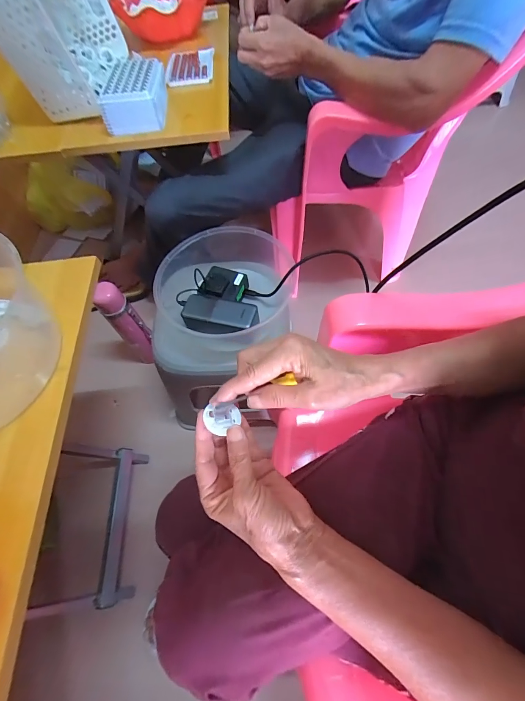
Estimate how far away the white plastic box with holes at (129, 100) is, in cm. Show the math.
Endpoints: (133, 54), (133, 135)
Actual size ~ 14.1 cm
Apparent size = 135 - 54 = 81 px
Focal length ~ 320 px
Distance from the camera = focal length * actual size / apparent size = 320 * 14.1 / 81 = 55.7 cm
